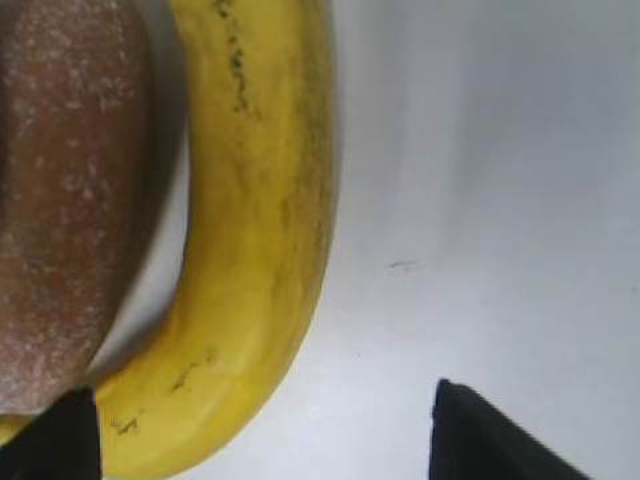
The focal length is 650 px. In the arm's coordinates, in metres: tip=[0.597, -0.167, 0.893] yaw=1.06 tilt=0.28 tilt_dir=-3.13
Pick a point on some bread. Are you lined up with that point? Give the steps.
Bread: pixel (40, 215)
Where the gripper would land: (291, 343)
Offset right in the picture ≈ -0.062 m
Offset up in the picture ≈ 0.036 m
Picture right, in the arm's axes = (cos(yaw), sin(yaw)) = (cos(1.06), sin(1.06)) = (0.489, 0.872)
Picture up, in the arm's axes = (-sin(yaw), cos(yaw)) = (-0.872, 0.489)
Move = offset right · picture right + offset up · picture up = -0.062 · (0.489, 0.872) + 0.036 · (-0.872, 0.489) = (-0.062, -0.036) m
New position = tip + move = (0.597, -0.167) + (-0.062, -0.036) = (0.535, -0.203) m
Length of the move = √((-0.062)² + (-0.036)²) = 0.072 m
Lined up (within 0.02 m)? 0.072 ≥ 0.02, so no
